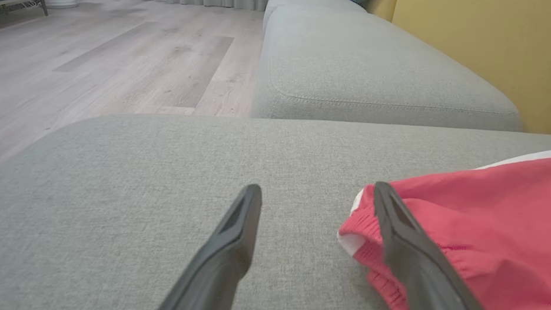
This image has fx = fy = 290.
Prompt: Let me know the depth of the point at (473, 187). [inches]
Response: 7.7

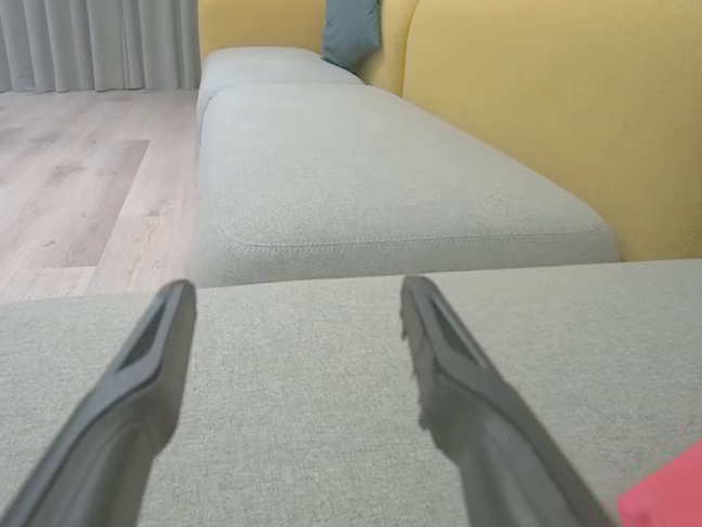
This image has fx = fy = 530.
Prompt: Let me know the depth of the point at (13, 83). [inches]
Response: 126.5

